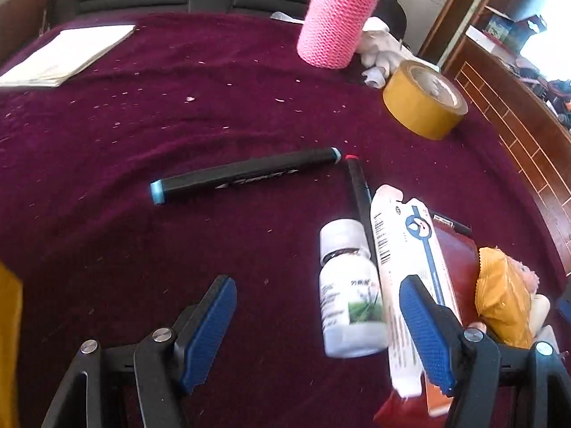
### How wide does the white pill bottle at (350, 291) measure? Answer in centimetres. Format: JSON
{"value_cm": 3.3}

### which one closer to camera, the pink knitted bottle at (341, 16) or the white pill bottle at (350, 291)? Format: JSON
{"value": "white pill bottle"}

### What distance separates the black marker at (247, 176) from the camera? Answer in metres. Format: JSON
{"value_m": 0.179}

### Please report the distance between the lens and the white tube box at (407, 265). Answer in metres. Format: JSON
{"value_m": 0.148}

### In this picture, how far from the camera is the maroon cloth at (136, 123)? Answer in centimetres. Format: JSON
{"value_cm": 18.7}

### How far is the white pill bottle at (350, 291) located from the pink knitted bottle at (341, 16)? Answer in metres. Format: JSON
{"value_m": 0.302}

